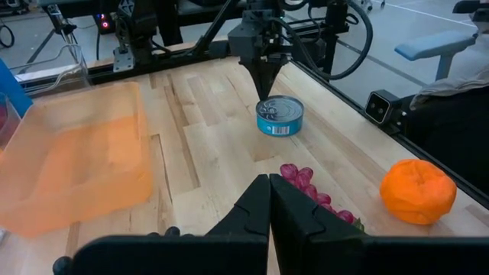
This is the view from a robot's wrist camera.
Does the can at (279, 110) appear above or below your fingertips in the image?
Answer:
above
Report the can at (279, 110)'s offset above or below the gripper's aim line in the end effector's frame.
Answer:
down by 2 inches
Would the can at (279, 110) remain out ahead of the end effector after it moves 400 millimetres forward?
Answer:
no
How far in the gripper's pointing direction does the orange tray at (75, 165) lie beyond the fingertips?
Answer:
11 inches
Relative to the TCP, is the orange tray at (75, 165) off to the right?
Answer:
no
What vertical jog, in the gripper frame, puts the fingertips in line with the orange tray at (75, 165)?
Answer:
down by 5 inches
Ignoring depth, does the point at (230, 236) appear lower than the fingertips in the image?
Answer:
yes
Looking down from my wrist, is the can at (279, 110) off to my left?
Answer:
no
